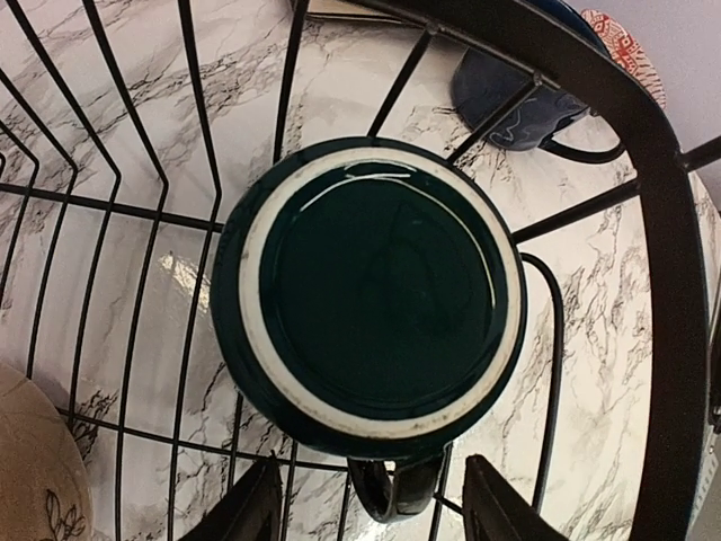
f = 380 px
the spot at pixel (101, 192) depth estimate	7 inches.
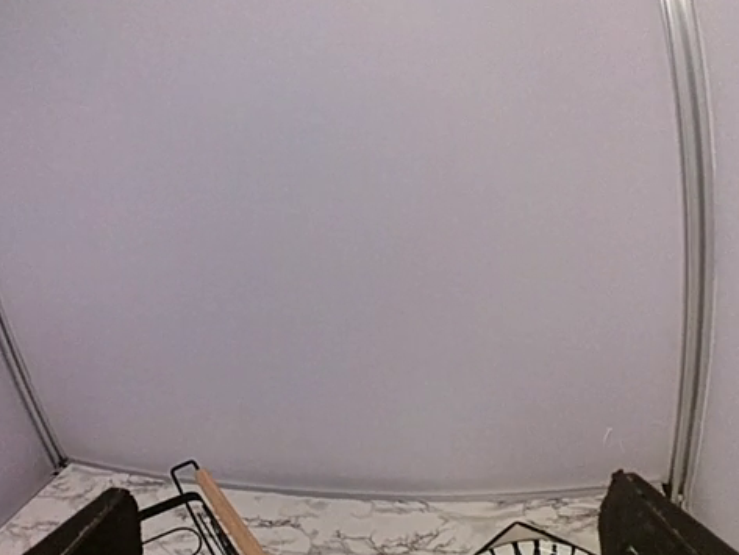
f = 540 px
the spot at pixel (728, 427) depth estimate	19 inches.
